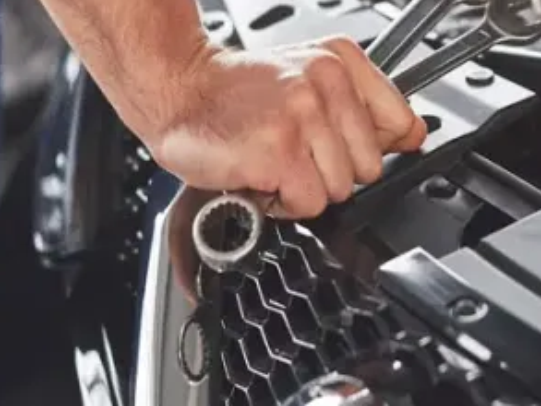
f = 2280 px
What's the distance from my viewpoint to the spot at pixel <63, 172>? Answer in centimetres.
Answer: 132.9
What's the camera's distance to the second wrench at <475, 41>? Answer in centimetres.
Answer: 115.0
How far is the combination wrench at <388, 48> to the second wrench at <475, 41>? Answer in centimetres.
Answer: 4.6
